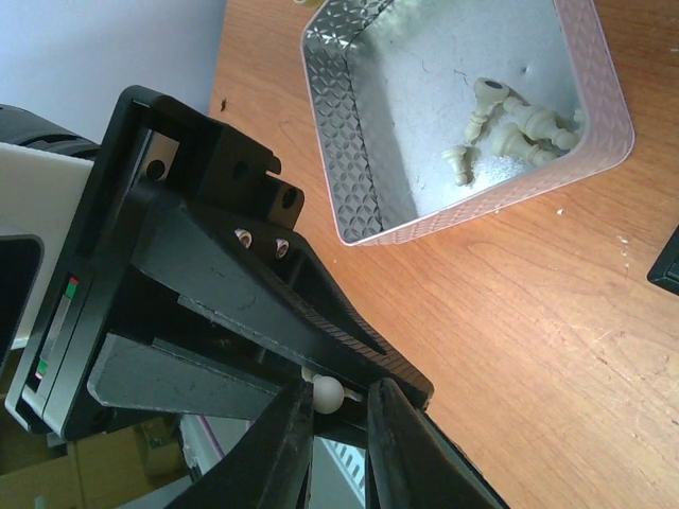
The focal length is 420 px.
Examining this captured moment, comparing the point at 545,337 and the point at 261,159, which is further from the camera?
the point at 545,337

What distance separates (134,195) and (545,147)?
198 mm

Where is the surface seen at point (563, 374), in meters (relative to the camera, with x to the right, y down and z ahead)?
(0.123, 0.067, 0.225)

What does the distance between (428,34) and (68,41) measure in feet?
1.53

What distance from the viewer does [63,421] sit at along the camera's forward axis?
0.352 feet

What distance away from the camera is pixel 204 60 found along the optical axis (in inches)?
23.55

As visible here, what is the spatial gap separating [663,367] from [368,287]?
7.95 inches

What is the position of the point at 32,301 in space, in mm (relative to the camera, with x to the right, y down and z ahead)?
(-83, 13, 112)

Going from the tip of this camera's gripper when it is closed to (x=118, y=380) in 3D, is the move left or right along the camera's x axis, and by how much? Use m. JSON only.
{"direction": "left", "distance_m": 0.056}

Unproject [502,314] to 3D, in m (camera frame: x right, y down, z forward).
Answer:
(0.099, 0.038, 0.252)

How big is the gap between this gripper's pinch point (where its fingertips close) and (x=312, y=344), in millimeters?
14

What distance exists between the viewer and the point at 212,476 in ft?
0.17

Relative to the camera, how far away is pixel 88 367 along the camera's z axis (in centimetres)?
10.6

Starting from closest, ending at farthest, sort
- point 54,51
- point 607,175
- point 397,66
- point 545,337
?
point 607,175 < point 545,337 < point 397,66 < point 54,51

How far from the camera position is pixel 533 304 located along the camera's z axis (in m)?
0.24

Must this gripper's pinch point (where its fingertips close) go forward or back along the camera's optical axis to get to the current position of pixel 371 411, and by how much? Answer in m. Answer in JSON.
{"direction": "back", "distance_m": 0.019}

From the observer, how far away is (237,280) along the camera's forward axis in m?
0.10

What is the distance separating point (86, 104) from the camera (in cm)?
54.8

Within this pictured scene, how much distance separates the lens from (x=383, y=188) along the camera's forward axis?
32.0 centimetres

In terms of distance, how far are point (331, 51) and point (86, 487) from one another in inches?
121.88

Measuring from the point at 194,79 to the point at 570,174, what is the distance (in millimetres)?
564

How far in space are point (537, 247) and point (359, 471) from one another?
0.26 meters

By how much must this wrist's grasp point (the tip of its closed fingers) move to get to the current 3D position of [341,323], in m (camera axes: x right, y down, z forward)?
(-0.001, -0.011, 0.029)

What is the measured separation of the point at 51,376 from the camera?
11.1 centimetres

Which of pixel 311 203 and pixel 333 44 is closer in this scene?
pixel 333 44

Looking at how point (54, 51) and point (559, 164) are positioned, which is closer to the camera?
point (559, 164)

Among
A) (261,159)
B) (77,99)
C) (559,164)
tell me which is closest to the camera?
(261,159)
